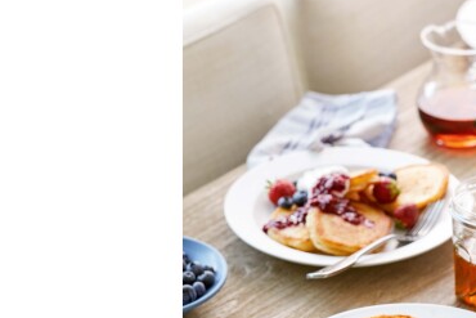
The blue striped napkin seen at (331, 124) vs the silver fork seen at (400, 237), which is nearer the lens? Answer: The silver fork.
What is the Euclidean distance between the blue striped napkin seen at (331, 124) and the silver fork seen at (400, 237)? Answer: 0.26 m.
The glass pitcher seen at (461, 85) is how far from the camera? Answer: 1.49 m.
